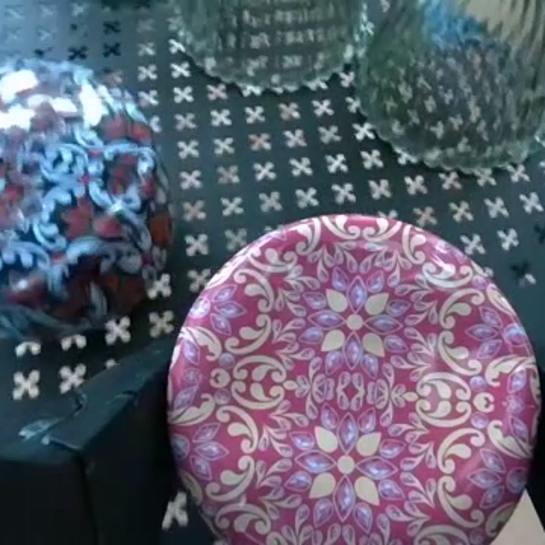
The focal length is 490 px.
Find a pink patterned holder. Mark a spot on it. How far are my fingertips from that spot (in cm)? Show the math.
Where the fingertips would meet: pixel (344, 364), depth: about 11.0 cm
Pink patterned holder: pixel (353, 392), depth: about 8.2 cm
Forward = object depth - fingertip depth = 8.2 - 11.0 = -2.8 cm
Right of the fingertips: about -0.1 cm
Down from the fingertips: about 0.0 cm
Total distance = sqrt(forward^2 + right^2 + down^2) = sqrt((-2.8)^2 + (-0.1)^2 + 0.0^2) = 2.8 cm
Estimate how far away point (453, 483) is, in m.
0.08
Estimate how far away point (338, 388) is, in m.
0.08
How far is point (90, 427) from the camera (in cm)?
6.4
